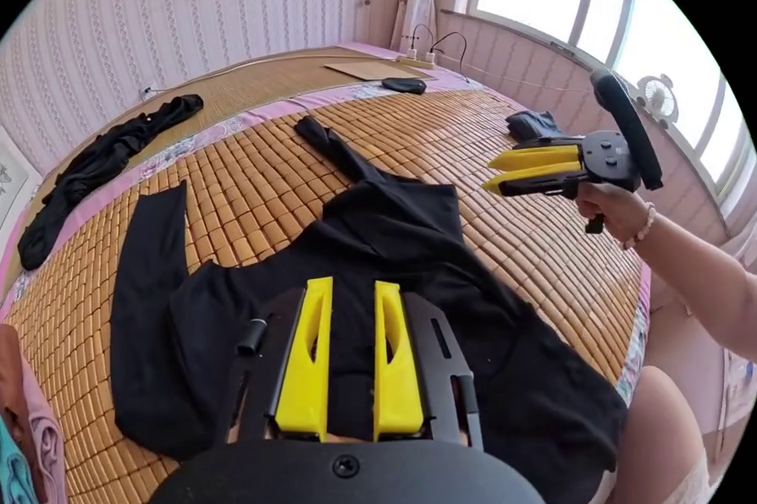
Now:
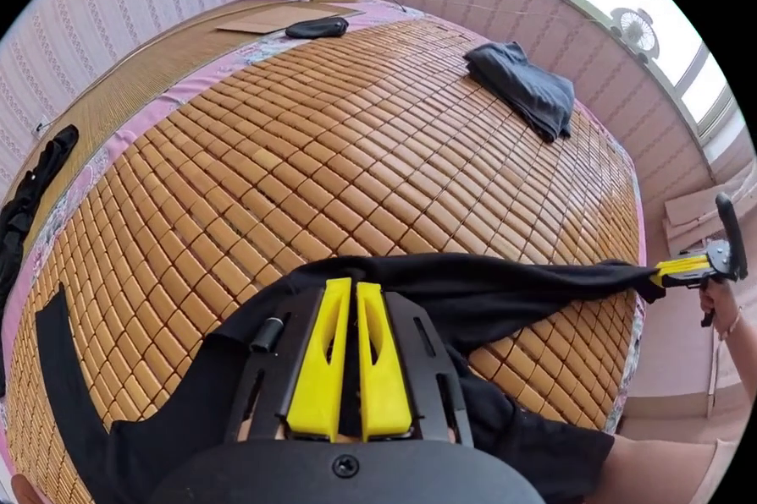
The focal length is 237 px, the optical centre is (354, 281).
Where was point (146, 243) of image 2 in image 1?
[282, 171]
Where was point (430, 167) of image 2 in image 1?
[473, 176]
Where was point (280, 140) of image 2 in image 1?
[382, 144]
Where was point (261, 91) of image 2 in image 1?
[368, 116]
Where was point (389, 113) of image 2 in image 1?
[450, 145]
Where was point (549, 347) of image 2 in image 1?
[553, 292]
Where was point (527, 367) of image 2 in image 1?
[537, 296]
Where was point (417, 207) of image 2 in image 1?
[463, 192]
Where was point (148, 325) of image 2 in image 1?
[273, 211]
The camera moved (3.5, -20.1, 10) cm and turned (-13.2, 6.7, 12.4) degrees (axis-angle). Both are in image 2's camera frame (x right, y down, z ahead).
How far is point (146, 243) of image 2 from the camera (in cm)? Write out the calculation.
Same point in image 1: (282, 171)
Lens distortion: too large to triangulate
Estimated depth ≈ 22.7 cm
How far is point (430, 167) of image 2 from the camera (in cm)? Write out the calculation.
Same point in image 1: (473, 176)
Lens distortion: too large to triangulate
Estimated depth ≈ 28.2 cm
